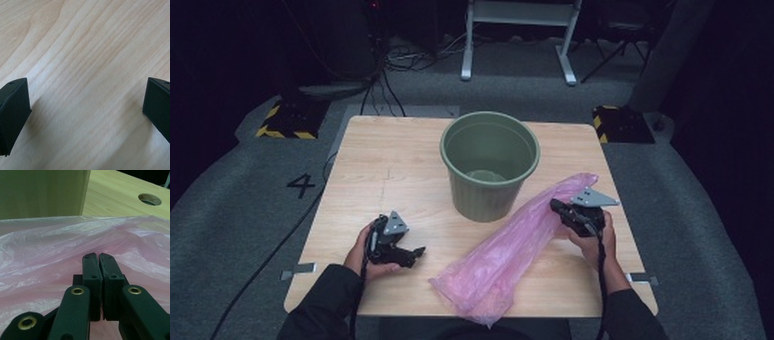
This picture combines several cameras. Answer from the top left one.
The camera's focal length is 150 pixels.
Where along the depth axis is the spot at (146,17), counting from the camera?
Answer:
5.6 inches.
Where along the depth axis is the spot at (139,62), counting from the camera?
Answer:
4.8 inches.
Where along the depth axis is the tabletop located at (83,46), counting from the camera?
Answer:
5.0 inches.
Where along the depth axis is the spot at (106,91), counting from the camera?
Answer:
4.4 inches.
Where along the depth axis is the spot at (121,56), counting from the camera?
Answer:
4.8 inches.
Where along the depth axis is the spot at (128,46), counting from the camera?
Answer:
5.0 inches.
